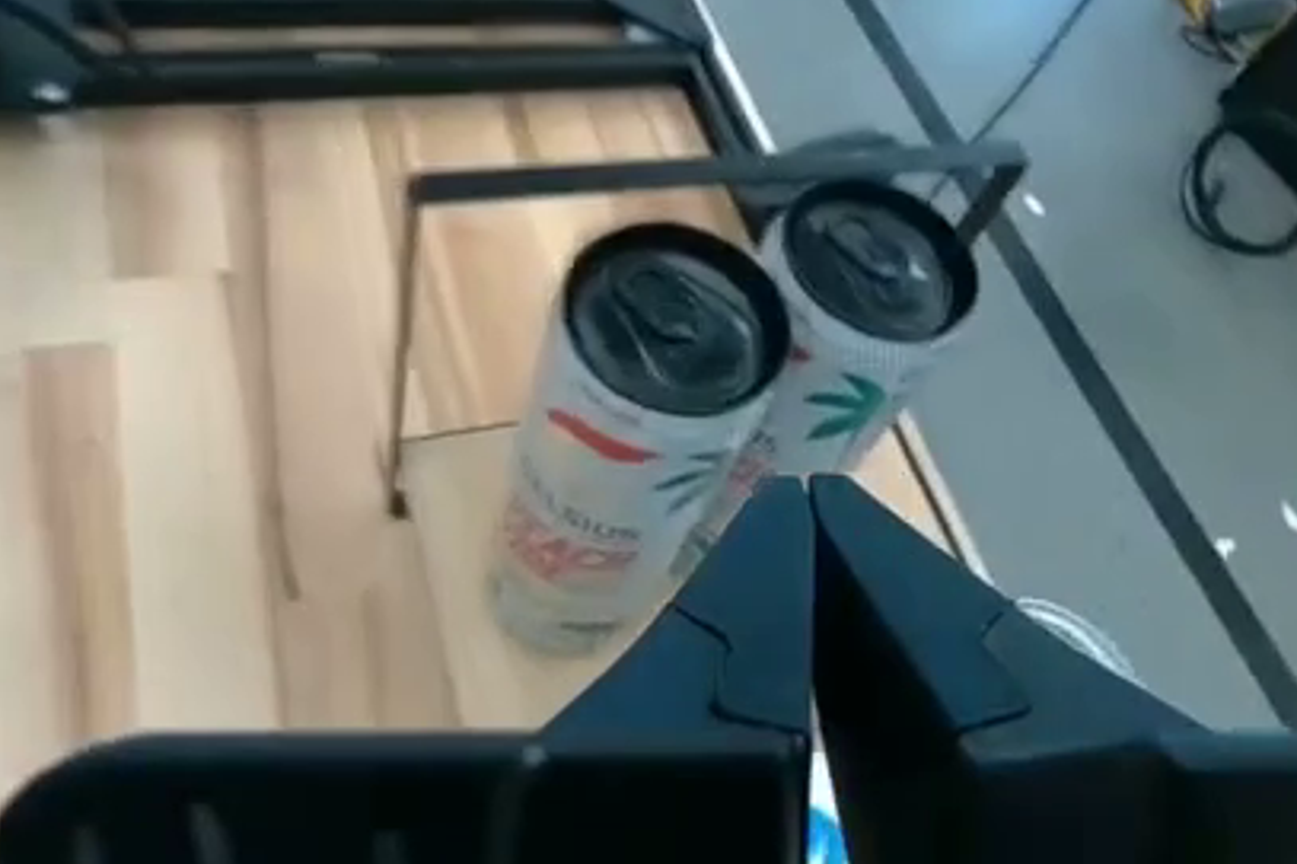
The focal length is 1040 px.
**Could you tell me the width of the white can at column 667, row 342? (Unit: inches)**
1.9 inches

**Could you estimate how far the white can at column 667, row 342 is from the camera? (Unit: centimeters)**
23.4 centimeters

